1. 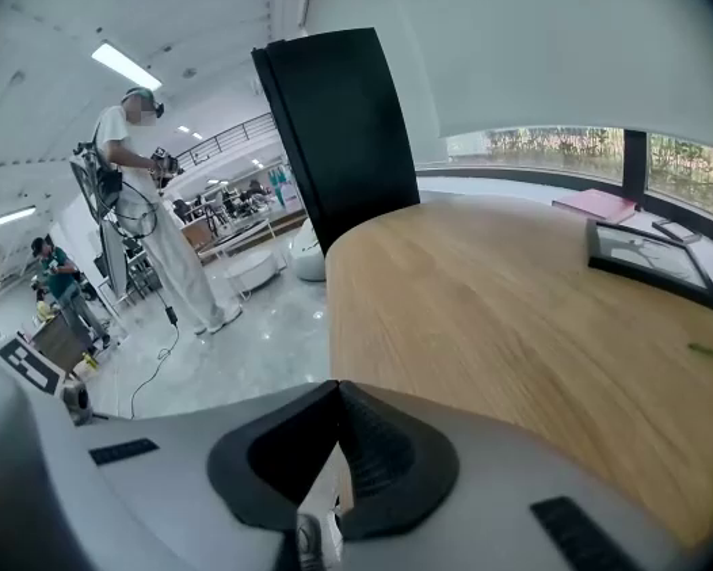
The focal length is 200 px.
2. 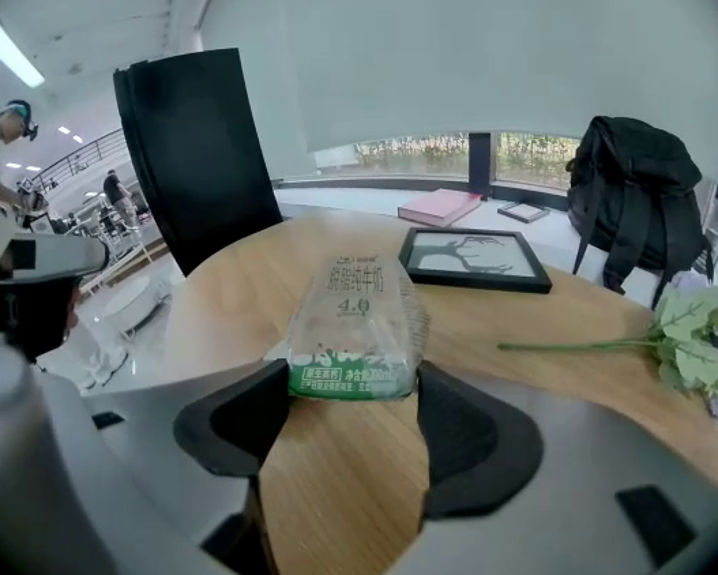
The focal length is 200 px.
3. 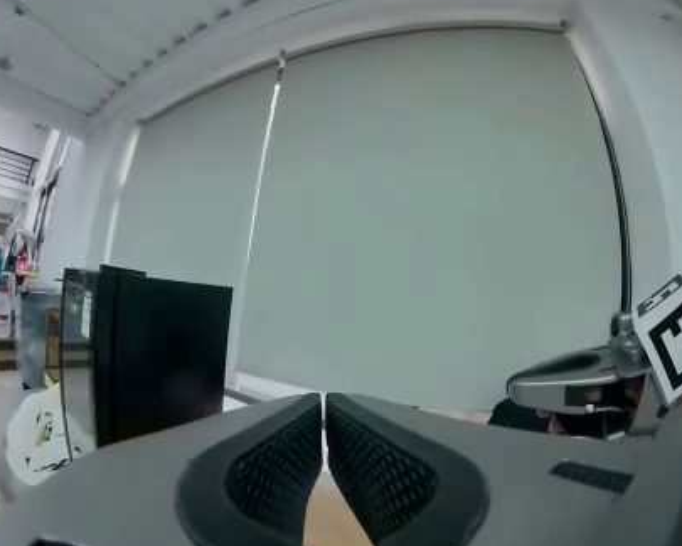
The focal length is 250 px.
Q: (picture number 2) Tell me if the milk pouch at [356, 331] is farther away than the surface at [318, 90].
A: No.
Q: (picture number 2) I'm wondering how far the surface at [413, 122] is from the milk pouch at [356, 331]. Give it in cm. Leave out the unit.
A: 79.3
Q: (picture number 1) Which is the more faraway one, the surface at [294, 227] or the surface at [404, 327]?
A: surface at [294, 227]
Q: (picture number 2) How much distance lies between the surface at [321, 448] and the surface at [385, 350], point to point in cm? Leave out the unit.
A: 11.4
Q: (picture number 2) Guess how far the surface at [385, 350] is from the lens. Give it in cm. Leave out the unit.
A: 8.0
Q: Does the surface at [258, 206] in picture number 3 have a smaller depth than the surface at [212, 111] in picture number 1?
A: Yes.
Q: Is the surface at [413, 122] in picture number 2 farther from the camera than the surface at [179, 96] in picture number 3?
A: No.
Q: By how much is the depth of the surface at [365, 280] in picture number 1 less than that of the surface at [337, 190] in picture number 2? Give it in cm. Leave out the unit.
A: 80.5
